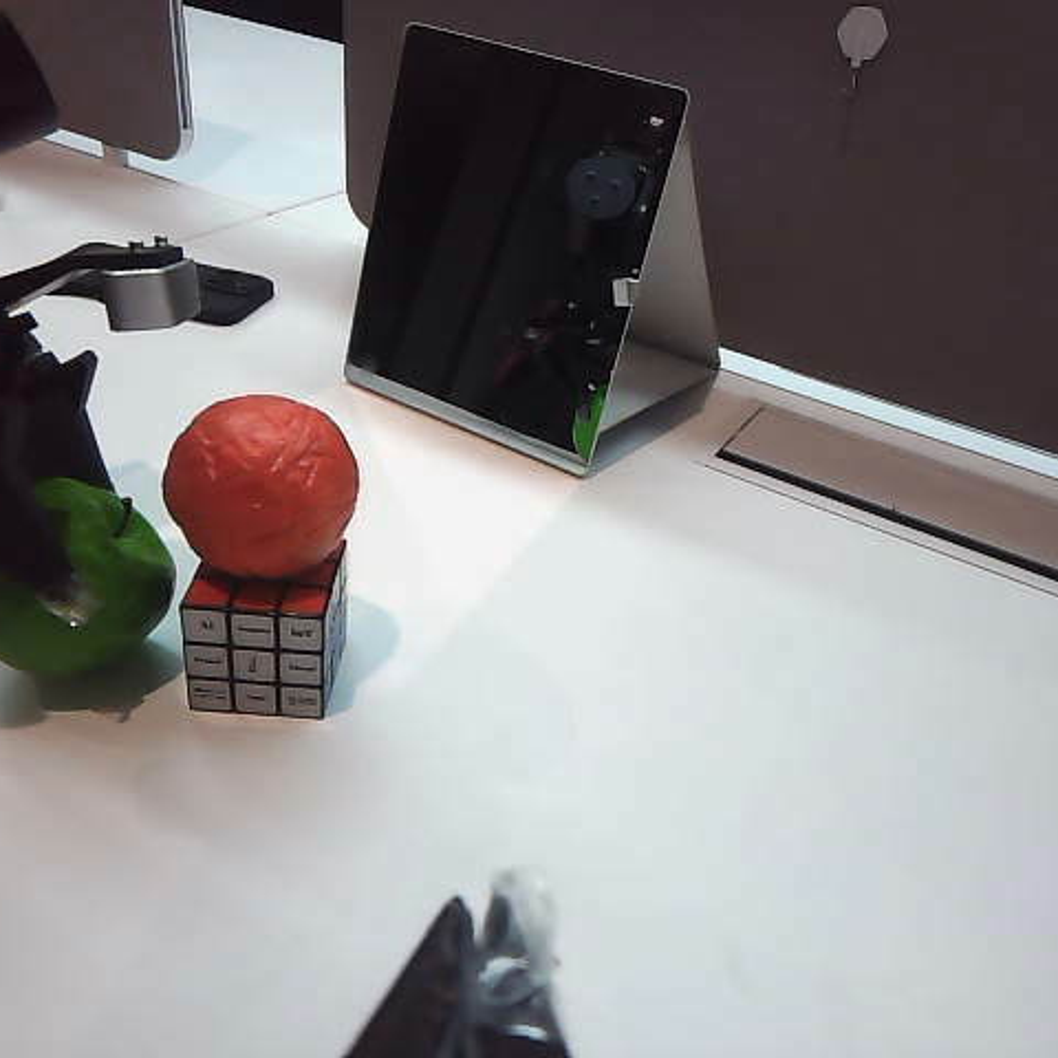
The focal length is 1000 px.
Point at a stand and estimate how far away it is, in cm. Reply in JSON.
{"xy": [523, 243], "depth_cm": 62.1}
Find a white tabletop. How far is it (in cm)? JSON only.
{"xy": [785, 750], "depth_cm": 45.9}
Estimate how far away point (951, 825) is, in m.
0.435
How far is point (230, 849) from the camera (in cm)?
37.8
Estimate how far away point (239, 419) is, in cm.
39.2
